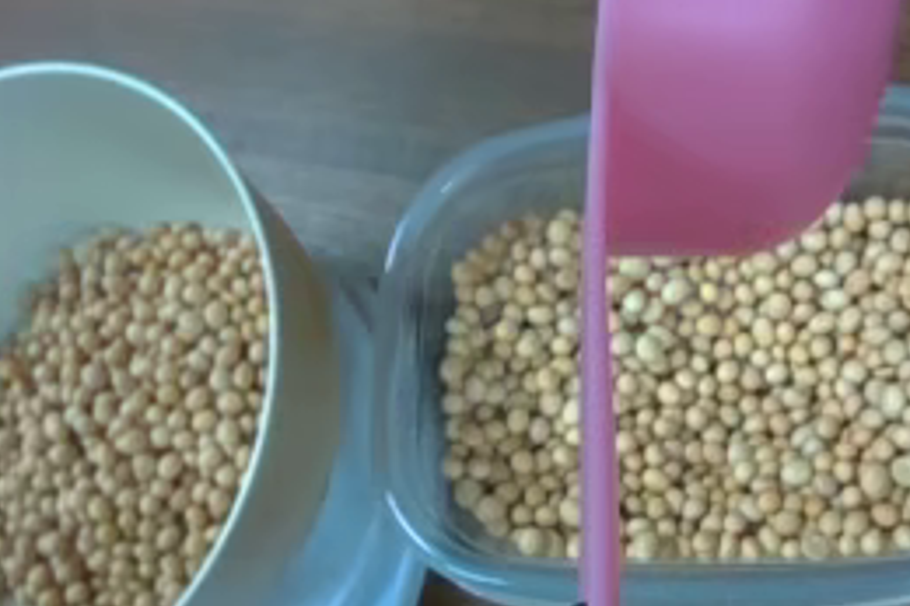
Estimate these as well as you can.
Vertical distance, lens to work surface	31.6cm.
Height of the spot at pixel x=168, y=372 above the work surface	5.7cm.
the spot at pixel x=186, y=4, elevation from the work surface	0.0cm.
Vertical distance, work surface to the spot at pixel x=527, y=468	4.5cm.
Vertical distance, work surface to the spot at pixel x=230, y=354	5.4cm.
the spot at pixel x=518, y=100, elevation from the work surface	0.0cm.
